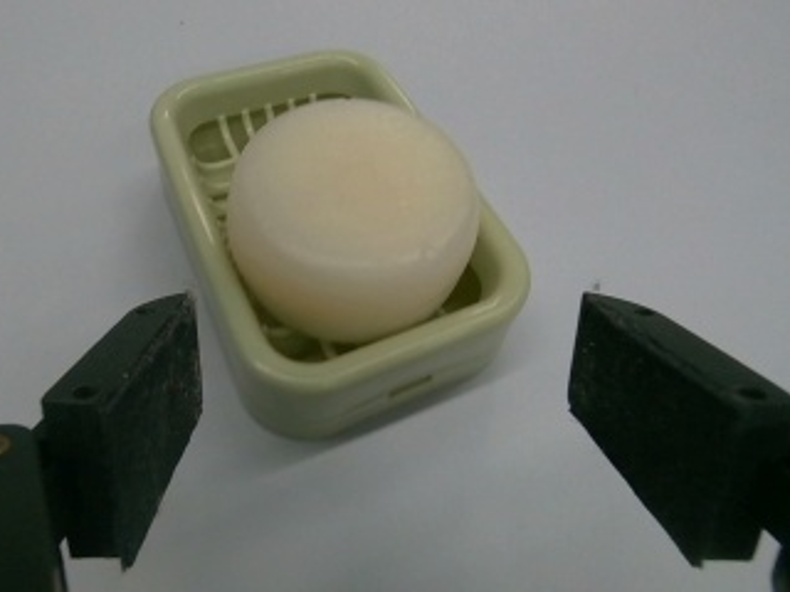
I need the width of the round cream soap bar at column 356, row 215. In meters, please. About 0.06 m
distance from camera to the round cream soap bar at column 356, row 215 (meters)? About 0.13 m
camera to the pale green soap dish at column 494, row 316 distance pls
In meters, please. About 0.14 m
